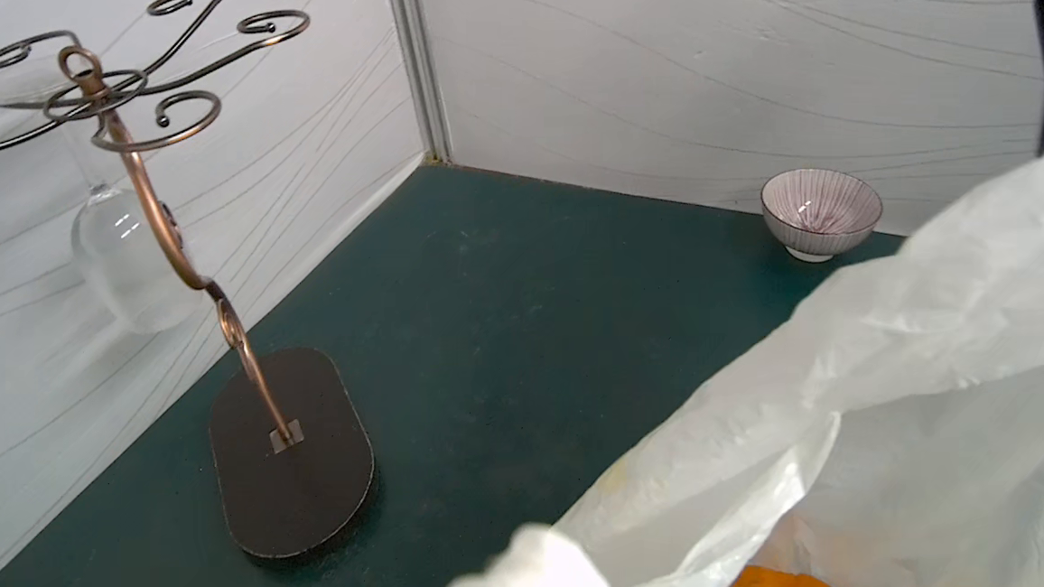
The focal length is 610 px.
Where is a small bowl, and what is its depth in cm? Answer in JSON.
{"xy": [819, 215], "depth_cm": 64.0}
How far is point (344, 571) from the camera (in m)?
0.447
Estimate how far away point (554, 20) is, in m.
0.746
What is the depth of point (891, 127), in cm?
64.5
